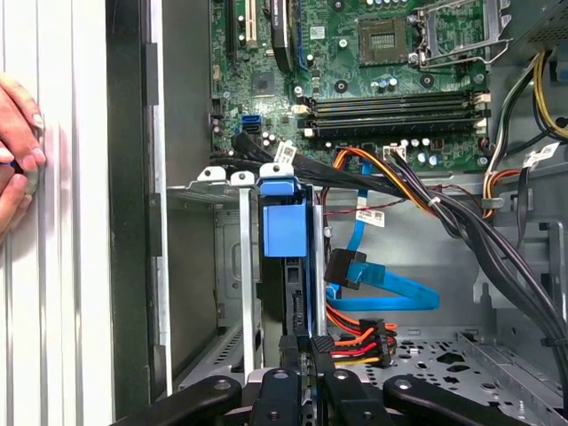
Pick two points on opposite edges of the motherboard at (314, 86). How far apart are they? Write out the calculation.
Real size ≈ 24.6 cm
Edges: (212, 86), (487, 86)
Apparent size = 487 − 212 = 275 px
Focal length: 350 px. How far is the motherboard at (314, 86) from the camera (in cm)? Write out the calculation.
Distance = focal length × real size ÷ apparent size = 350 × 24.6 ÷ 275 = 31.3 cm
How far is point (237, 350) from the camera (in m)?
0.261
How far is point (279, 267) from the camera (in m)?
0.185
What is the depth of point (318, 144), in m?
0.317
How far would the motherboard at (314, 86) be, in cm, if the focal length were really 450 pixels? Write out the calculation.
Distance = focal length × real size ÷ apparent size = 450 × 24.6 ÷ 275 = 40.3 cm
